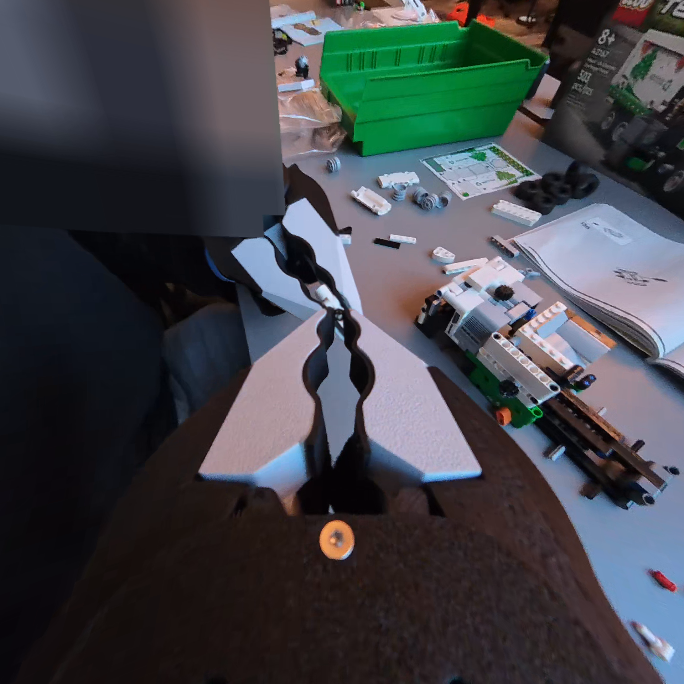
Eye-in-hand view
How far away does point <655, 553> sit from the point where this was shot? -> Approximately 19.6 cm.
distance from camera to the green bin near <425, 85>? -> Approximately 39.6 cm.
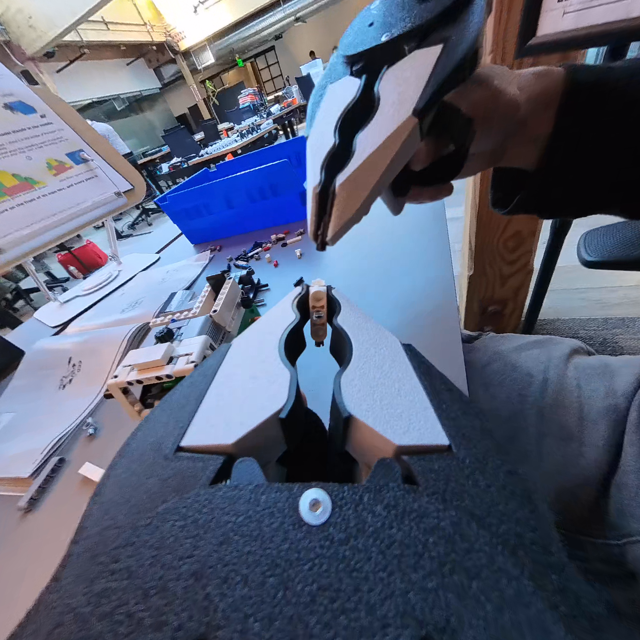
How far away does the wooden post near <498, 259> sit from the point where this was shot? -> Approximately 82.6 cm.
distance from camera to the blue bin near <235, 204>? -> Approximately 48.5 cm.
